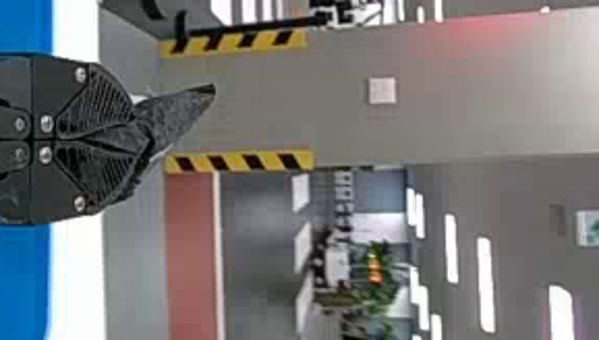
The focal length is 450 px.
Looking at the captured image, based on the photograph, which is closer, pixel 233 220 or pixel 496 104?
pixel 496 104

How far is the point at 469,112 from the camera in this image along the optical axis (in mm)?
2160

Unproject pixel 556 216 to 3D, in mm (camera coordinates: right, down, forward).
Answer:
(2204, 396, 3986)

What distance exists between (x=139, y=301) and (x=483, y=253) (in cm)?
530.9

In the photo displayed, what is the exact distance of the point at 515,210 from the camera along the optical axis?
509.2 cm

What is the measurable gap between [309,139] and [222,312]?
1.873 meters

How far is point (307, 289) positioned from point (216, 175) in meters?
5.134

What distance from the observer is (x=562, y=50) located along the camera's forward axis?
2.097m

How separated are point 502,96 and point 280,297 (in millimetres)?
4216

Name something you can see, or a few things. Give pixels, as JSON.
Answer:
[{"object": "crumpled black packet", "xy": [177, 112]}]

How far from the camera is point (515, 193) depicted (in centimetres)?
505.8

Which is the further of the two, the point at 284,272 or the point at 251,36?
the point at 284,272

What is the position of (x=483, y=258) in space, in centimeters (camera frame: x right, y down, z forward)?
(249.2, 118.7, 629.3)

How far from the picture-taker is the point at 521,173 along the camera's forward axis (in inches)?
189.85

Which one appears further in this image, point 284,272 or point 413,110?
point 284,272

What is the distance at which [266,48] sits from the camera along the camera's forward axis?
230.0 cm

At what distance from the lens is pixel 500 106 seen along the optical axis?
2139 mm

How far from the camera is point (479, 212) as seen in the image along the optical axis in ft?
21.284
